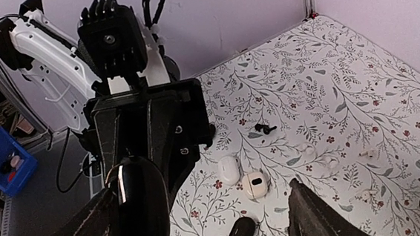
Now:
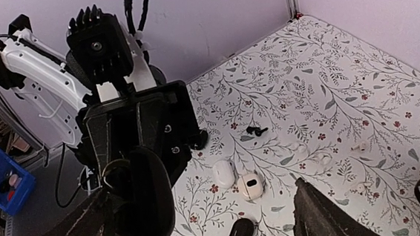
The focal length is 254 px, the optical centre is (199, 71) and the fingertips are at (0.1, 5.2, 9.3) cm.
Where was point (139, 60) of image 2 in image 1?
[154, 54]
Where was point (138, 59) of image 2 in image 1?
[153, 53]
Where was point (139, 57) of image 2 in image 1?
[153, 51]
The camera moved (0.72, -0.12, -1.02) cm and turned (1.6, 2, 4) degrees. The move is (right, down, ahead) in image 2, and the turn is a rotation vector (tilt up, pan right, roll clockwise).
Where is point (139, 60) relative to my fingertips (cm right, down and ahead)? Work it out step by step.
In image 1: (154, 54)
Lens distortion: small
Corrected for the turn = (154, 54) rotated by (-1.6, -2, -4) degrees = (144, 65)
Disparity in x = 144 - 139 = 5 px, too small to triangulate
Estimated depth ~ 20.8 cm
Right of the camera = (x - centre x) * depth / focal length = (139 - 199) * 20.8 / 254 = -4.9 cm
Down from the camera = (y - centre y) * depth / focal length = (60 - 71) * 20.8 / 254 = -0.9 cm
Offset = (right, down, depth) - fingertips = (-4.9, -0.9, 20.8) - (0.1, 5.2, 9.3) = (-5.0, -6.1, 11.5) cm
Would the fingertips close on that exact spot? no
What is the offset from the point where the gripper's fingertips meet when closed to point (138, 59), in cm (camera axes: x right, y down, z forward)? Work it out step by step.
In image 1: (153, 53)
Lens distortion: small
Corrected for the turn = (153, 53) rotated by (-1.6, -2, -4) degrees = (143, 64)
Disparity in x = 143 - 138 = 5 px, too small to triangulate
Estimated depth ~ 20.7 cm
Right of the camera = (x - centre x) * depth / focal length = (138 - 199) * 20.7 / 254 = -5.0 cm
Down from the camera = (y - centre y) * depth / focal length = (59 - 71) * 20.7 / 254 = -1.0 cm
Offset = (right, down, depth) - fingertips = (-5.0, -1.0, 20.7) - (0.1, 5.2, 9.3) = (-5.1, -6.2, 11.4) cm
Would the fingertips close on that exact spot? no
